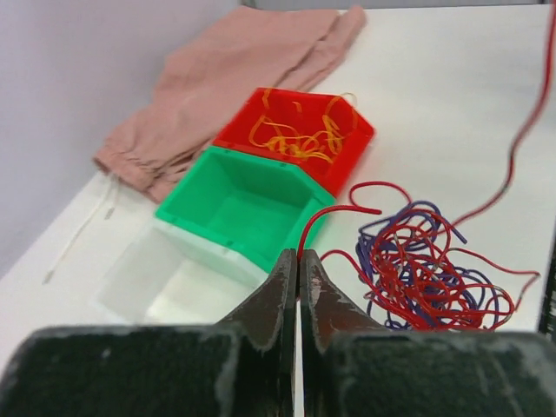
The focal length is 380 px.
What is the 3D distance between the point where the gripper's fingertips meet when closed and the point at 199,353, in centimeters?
11.7

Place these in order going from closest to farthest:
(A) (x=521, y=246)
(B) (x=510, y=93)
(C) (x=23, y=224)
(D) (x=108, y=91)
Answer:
(A) (x=521, y=246) < (B) (x=510, y=93) < (C) (x=23, y=224) < (D) (x=108, y=91)

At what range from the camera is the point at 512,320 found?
1.092ft

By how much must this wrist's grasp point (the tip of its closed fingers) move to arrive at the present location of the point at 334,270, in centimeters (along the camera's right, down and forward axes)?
(5.5, 5.2, 27.6)

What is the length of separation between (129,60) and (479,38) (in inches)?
24.51

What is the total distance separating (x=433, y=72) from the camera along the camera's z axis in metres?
0.561

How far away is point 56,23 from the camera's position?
621 mm

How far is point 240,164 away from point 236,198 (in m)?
0.071

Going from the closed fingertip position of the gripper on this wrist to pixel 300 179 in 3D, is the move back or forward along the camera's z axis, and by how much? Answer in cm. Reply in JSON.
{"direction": "forward", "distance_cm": 28.3}

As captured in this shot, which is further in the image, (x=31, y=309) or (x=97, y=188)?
(x=97, y=188)

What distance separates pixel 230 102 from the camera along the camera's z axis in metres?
0.643

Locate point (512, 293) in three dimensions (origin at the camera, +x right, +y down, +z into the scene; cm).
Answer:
(22.8, 8.2, 34.6)

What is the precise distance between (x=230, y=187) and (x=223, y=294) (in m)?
0.160

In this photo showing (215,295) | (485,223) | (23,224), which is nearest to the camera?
(485,223)

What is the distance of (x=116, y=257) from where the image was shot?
0.556 meters

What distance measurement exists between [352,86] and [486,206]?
0.300m

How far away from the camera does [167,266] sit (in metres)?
0.484

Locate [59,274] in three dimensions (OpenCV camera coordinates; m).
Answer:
(-0.321, 0.097, 0.574)

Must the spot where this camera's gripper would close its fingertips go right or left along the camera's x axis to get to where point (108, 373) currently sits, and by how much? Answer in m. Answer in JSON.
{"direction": "left", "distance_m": 0.023}

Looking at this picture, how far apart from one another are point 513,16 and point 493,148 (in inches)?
11.46

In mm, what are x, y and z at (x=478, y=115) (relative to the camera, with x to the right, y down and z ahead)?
(269, -125, 484)

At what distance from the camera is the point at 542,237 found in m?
0.365

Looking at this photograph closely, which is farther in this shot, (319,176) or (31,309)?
(31,309)

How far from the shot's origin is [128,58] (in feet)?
2.391

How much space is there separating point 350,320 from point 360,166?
1.440 ft

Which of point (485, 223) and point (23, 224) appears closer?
point (485, 223)

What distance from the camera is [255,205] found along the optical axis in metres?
0.520
